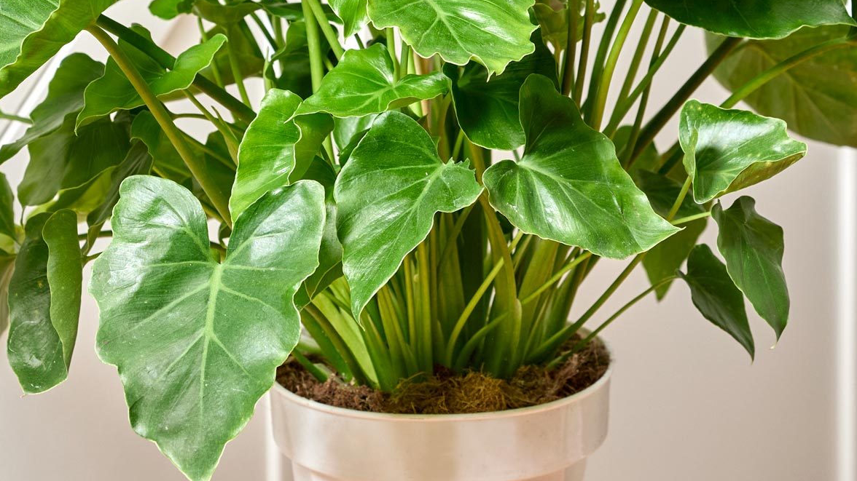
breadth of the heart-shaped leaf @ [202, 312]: 0.14 metres
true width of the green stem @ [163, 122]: 0.01 metres
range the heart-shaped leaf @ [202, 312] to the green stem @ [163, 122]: 0.16 metres
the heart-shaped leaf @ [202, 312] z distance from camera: 1.18 metres
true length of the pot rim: 0.20 metres
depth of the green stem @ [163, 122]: 1.30 metres
